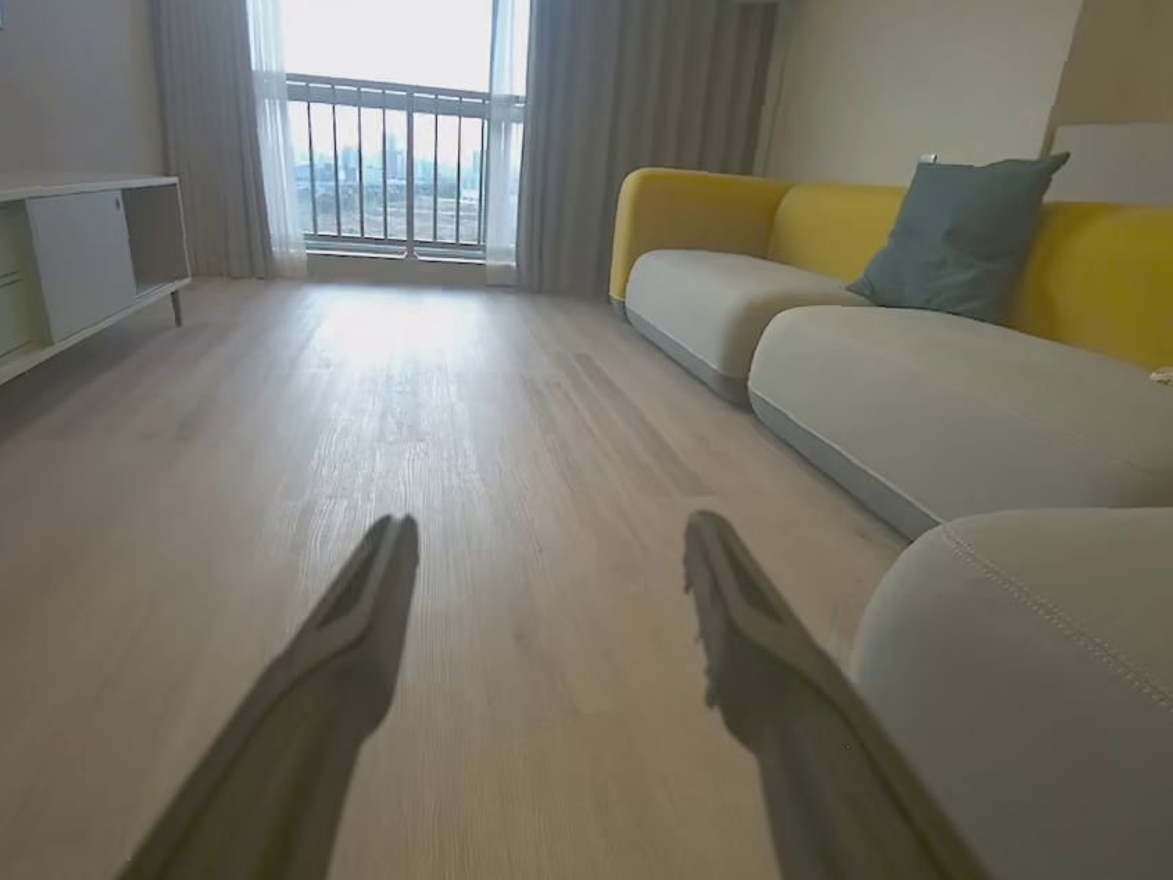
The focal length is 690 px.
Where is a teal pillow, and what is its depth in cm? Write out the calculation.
Position in the image: (947, 268)
Endpoints: (903, 202), (1028, 250)
Span in pixels = sqrt((1028 - 903)**2 + (250 - 202)**2) = 134 px
Physical span ~ 37.2 cm
Depth = focal length * physical span / span in pixels = 690 * 37.2 / 134 = 191.6 cm
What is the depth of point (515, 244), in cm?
373.3
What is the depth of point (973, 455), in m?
1.11
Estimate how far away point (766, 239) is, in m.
2.98
